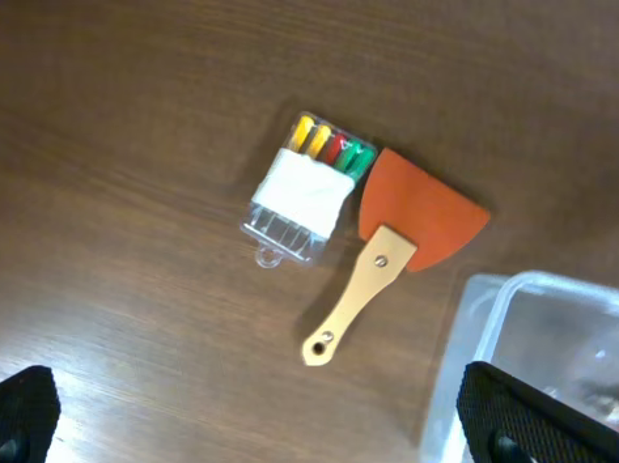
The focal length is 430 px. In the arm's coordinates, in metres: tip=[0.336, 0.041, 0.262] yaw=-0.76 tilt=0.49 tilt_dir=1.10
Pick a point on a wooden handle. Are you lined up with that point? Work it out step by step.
Wooden handle: pixel (384, 257)
Where the gripper would land: (306, 279)
Offset right in the image ≈ 0.063 m
Offset up in the image ≈ 0.021 m
Image right, in the arm's axes = (cos(yaw), sin(yaw)) = (cos(-0.76), sin(-0.76)) = (0.725, -0.689)
Image up, in the arm's axes = (-sin(yaw), cos(yaw)) = (0.689, 0.725)
Move = offset right × image right + offset up × image up = 0.063 × (0.725, -0.689) + 0.021 × (0.689, 0.725) = (0.060, -0.028) m
Goal = tip + move = (0.336, 0.041) + (0.060, -0.028) = (0.396, 0.013) m
Distance to move = √(0.060² + (-0.028)²) = 0.066 m
Lined up (within 0.02 m)? 0.066 ≥ 0.02, so no
